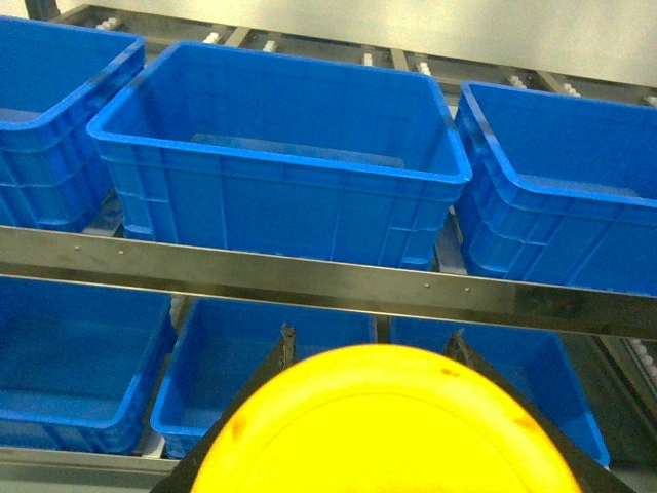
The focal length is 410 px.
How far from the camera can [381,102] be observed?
2.283 feet

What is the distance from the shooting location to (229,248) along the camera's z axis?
531 mm

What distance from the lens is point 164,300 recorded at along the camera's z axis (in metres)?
0.933

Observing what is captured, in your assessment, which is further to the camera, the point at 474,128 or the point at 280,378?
the point at 474,128

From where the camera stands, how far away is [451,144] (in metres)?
0.516

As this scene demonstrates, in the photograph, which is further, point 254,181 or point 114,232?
point 114,232

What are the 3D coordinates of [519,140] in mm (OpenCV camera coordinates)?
(333, -213, 740)

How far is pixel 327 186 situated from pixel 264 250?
0.439 feet

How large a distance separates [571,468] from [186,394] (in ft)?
3.157

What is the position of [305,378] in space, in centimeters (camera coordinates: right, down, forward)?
(-0.6, 2.3, 8.0)

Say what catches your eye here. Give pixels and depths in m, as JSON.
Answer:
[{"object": "yellow button", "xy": [385, 426], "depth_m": 0.079}]

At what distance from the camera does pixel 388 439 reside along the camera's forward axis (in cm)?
7.7

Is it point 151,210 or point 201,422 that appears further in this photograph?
point 201,422

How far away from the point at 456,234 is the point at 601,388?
0.875 metres

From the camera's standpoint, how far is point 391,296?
0.576 metres

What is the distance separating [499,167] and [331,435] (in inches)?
19.13

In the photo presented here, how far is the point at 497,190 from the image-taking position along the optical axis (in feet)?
1.646

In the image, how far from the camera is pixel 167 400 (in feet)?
2.592
